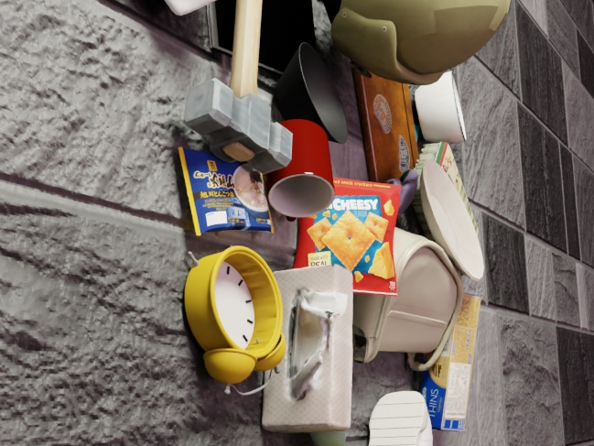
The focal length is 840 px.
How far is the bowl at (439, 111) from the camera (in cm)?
135.6
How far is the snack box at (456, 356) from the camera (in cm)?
125.6
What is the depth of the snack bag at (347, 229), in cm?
101.5
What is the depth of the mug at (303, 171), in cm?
95.2
